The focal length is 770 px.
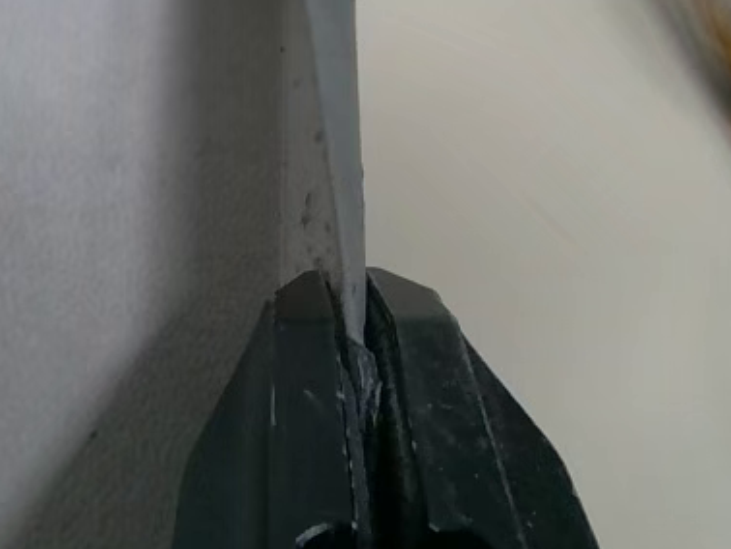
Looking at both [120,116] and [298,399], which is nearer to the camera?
[298,399]

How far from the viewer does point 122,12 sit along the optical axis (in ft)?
0.39

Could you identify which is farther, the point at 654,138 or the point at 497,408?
the point at 654,138

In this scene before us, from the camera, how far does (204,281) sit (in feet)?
0.33

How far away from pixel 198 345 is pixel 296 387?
32 mm

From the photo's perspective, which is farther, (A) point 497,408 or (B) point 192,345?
(B) point 192,345

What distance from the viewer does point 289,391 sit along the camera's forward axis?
0.07 metres

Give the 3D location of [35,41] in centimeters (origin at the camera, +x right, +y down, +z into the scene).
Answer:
(-5.1, -3.6, 11.1)

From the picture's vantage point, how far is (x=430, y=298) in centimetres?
7.9

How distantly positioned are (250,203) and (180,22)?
36 mm

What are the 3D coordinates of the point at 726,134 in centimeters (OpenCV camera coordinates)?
(6.8, -2.7, 15.3)

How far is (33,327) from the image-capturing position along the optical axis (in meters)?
0.09

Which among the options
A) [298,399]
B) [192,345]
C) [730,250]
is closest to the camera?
[298,399]

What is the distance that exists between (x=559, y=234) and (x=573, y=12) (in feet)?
0.17

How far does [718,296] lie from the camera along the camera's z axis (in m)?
0.14

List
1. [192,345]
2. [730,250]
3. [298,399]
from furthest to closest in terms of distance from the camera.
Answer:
1. [730,250]
2. [192,345]
3. [298,399]

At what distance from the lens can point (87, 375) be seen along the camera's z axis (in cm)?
8.9

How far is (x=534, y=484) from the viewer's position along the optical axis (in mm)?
65

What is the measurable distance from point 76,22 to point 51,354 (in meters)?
0.06

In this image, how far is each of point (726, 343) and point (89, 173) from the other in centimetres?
10.6

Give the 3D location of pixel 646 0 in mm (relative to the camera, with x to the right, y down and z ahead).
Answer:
(59, -58, 164)

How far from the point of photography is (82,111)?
10.8 cm

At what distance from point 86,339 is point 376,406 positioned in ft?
0.14
